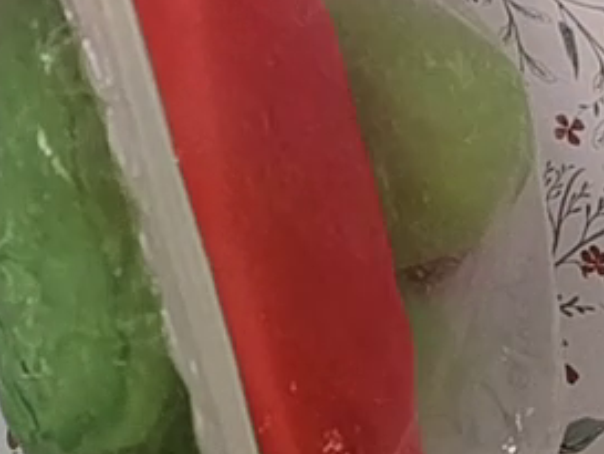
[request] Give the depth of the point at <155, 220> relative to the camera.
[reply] It's 3.8in away.
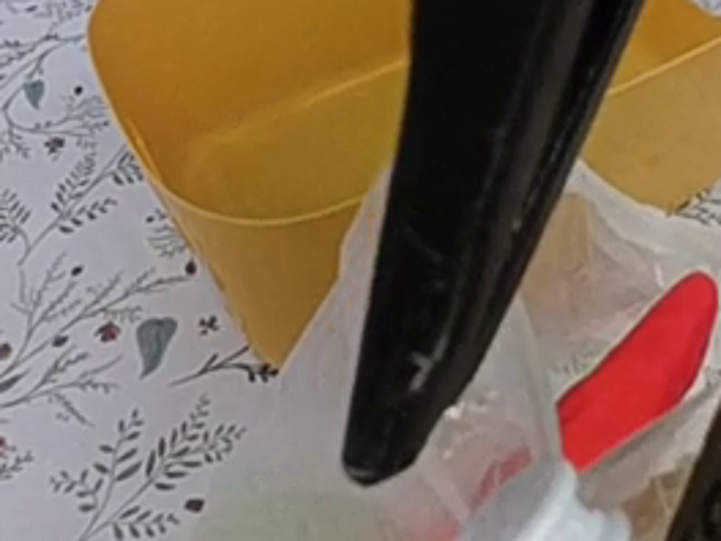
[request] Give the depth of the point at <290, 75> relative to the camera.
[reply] It's 19.9in away.
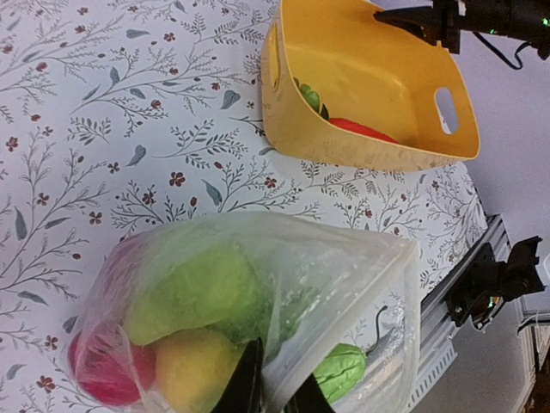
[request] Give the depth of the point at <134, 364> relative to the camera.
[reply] It's 6.8in away.
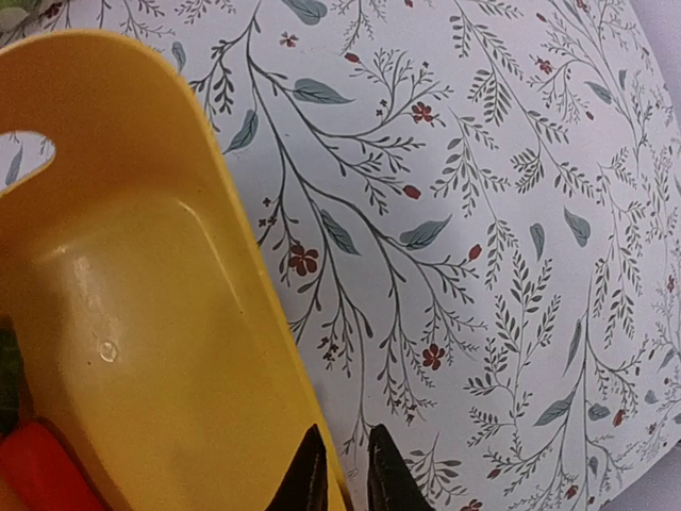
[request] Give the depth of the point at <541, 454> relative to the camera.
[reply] It's 8.2in away.
